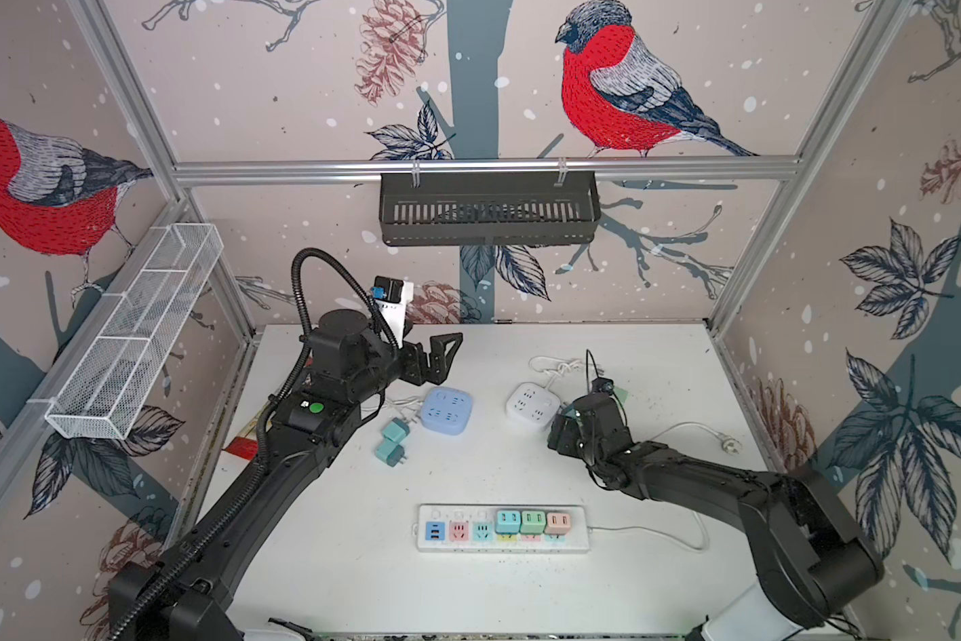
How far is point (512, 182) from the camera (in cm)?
93.7
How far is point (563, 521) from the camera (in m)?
0.83
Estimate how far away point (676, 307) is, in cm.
123.6
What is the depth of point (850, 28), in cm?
78.2
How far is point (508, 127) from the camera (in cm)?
91.8
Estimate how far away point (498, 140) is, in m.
0.94
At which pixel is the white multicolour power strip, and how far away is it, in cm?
(473, 528), 87.5 cm
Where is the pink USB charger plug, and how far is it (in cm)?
(558, 523), 83.3 cm
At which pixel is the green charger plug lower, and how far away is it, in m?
(532, 521), 0.834 m
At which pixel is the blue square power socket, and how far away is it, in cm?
(448, 410), 104.2 cm
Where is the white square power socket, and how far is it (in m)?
(538, 405), 1.044 m
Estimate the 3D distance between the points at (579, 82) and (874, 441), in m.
0.77
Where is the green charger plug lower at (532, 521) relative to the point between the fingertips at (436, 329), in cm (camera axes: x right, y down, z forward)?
16.0, 31.8, 8.0
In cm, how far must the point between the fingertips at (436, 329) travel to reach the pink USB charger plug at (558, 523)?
38.9
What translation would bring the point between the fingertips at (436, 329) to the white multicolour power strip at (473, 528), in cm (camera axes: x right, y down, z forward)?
6.0, 34.3, 12.1
